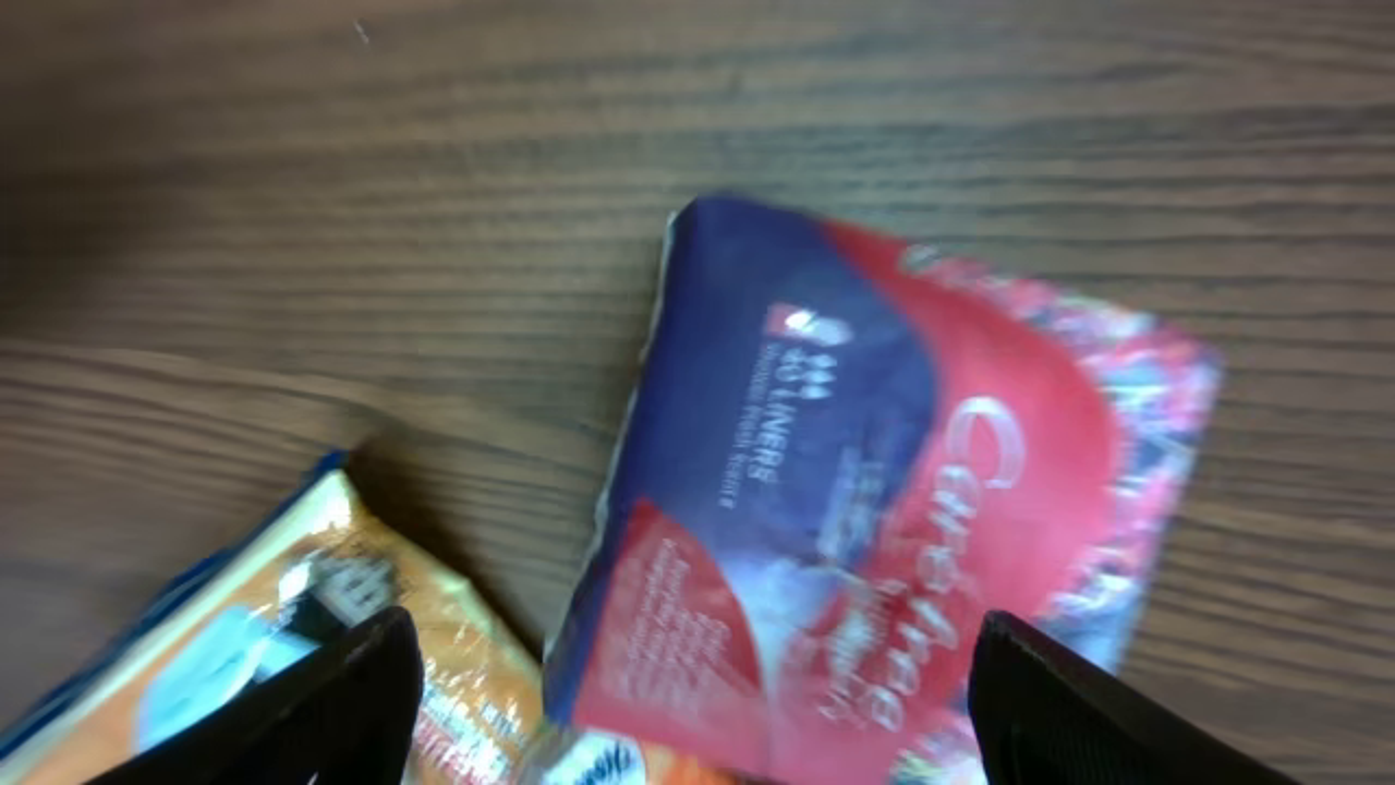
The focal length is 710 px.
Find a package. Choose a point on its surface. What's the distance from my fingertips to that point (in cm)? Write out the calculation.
Where the fingertips would meet: pixel (689, 649), depth ≈ 9.5 cm
Package: pixel (912, 424), depth ≈ 14.8 cm
Ahead = object depth − fingertip depth = 14.8 − 9.5 = 5.3 cm
Right of the fingertips ≈ 4.7 cm
Down from the fingertips ≈ -2.8 cm
Distance = √(ahead² + right² + down²) = √(5.3² + 4.7² + (-2.8)²) = 7.6 cm
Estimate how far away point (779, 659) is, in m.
0.16
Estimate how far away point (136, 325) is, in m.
0.22
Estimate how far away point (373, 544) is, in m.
0.19
